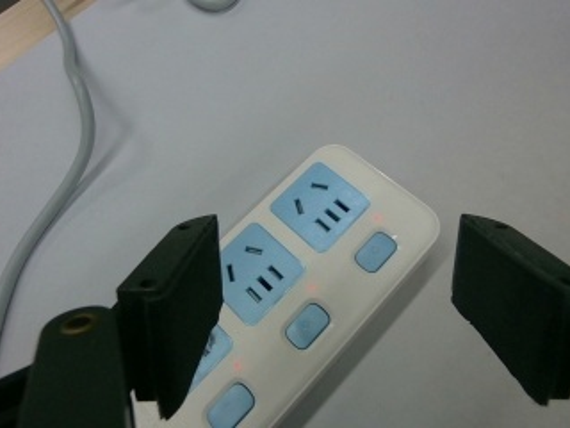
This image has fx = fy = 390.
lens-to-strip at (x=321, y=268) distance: 165 mm
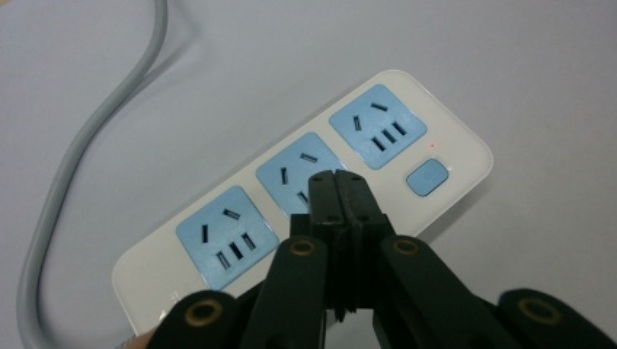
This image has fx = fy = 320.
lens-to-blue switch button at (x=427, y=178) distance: 138 mm
